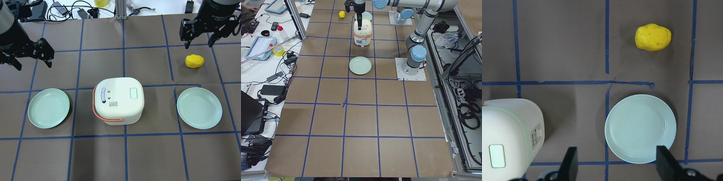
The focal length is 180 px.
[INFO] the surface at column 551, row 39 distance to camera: 475 mm
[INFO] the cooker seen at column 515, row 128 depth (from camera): 329 mm
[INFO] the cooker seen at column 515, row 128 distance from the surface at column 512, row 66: 223 mm
